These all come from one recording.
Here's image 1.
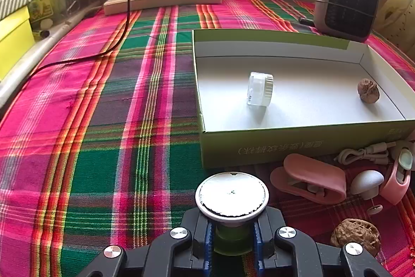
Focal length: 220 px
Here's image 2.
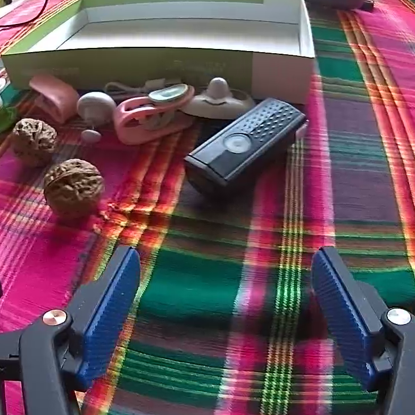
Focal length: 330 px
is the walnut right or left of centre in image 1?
Right
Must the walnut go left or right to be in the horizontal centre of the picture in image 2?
Right
